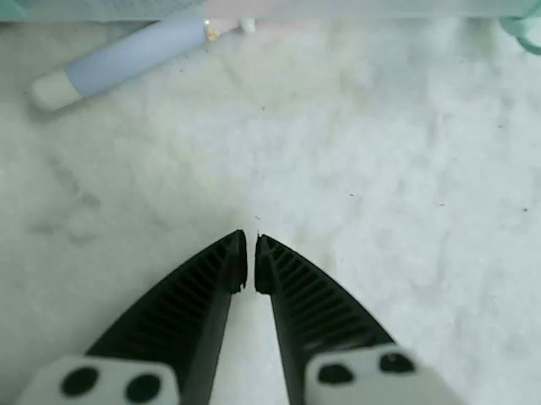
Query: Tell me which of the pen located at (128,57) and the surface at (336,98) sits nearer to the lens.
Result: pen located at (128,57)
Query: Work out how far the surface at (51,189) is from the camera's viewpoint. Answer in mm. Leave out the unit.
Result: 158
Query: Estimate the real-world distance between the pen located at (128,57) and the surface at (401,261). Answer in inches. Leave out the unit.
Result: 6.0
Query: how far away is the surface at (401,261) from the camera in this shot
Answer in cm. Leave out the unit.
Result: 18.6
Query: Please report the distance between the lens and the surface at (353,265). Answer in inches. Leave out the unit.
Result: 7.2
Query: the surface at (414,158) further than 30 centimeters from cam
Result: nope
